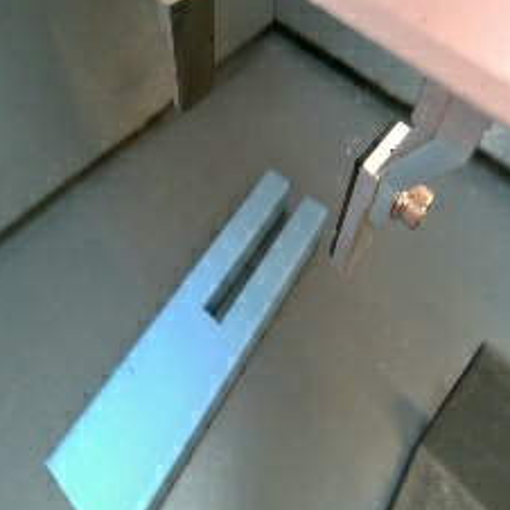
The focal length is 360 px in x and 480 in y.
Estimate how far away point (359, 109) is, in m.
0.26
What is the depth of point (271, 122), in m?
0.25
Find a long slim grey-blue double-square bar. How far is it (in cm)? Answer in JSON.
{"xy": [122, 456], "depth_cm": 13.5}
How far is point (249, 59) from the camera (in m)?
0.28
